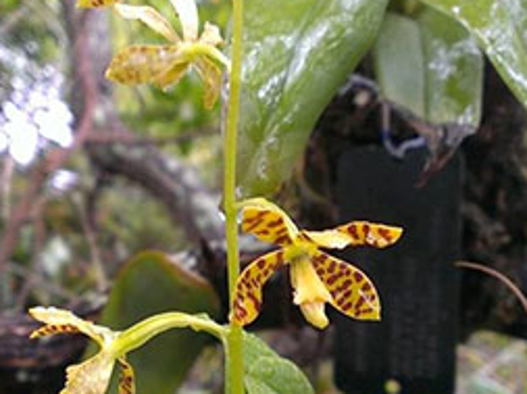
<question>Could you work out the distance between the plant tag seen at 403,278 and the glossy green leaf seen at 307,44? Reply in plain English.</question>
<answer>Measured in 3D, the distance from the plant tag seen at 403,278 to the glossy green leaf seen at 307,44 is 14.9 cm.</answer>
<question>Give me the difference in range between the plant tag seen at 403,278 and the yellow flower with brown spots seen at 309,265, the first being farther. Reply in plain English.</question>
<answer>Along the optical axis, the plant tag seen at 403,278 is offset behind the yellow flower with brown spots seen at 309,265 by 18.8 cm.</answer>
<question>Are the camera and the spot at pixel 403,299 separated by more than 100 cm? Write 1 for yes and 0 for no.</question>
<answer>0</answer>
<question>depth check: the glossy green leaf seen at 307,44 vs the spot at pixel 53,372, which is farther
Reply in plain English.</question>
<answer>Between the spot at pixel 53,372 and the glossy green leaf seen at 307,44, the one that lies farther from the camera is the spot at pixel 53,372.</answer>
